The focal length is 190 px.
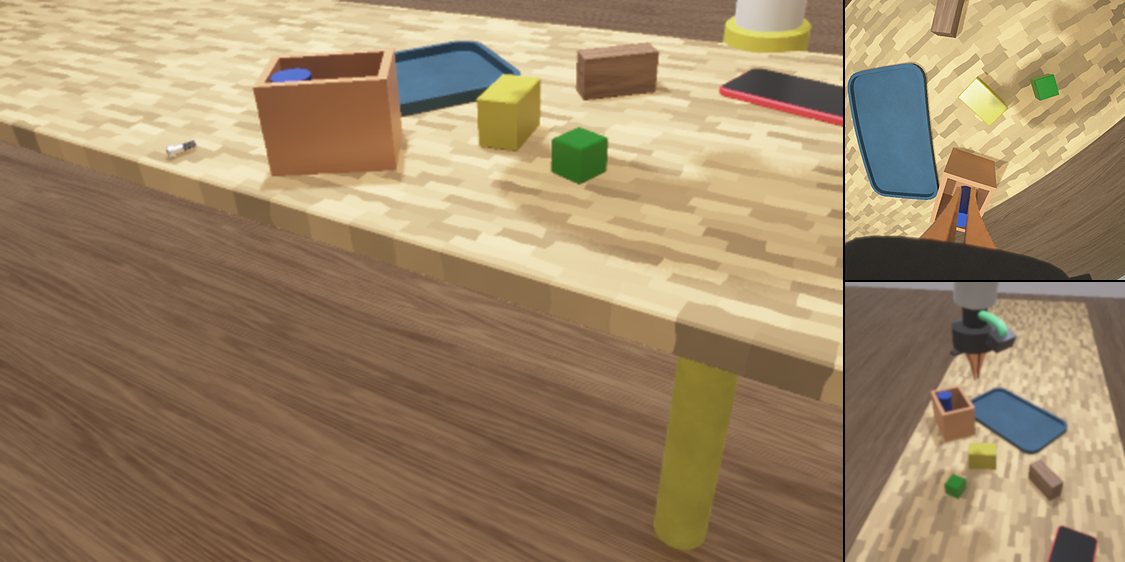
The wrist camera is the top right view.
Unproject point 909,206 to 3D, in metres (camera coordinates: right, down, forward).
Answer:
(-0.176, 0.155, 0.394)

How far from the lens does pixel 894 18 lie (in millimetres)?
247

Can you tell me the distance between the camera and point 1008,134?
1.066ft

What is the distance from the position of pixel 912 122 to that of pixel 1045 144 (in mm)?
243

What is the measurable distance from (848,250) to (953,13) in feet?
0.887

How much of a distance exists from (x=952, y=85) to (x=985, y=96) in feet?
0.240

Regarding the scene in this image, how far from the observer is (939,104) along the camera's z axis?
306mm

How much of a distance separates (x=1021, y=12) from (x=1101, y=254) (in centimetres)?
289.7

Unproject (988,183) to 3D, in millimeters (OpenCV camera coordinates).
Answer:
(5, 64, 273)

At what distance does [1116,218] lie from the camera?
5.327ft

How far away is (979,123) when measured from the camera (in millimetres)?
318

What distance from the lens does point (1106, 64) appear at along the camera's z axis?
0.272 m

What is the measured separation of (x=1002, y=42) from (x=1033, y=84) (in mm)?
82

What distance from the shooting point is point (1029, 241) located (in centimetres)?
169.8

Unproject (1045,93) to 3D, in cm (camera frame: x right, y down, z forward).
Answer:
(9.1, -7.0, 26.5)

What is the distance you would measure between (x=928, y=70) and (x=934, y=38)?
0.054 metres

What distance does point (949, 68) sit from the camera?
0.283m

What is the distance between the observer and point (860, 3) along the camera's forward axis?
228 mm
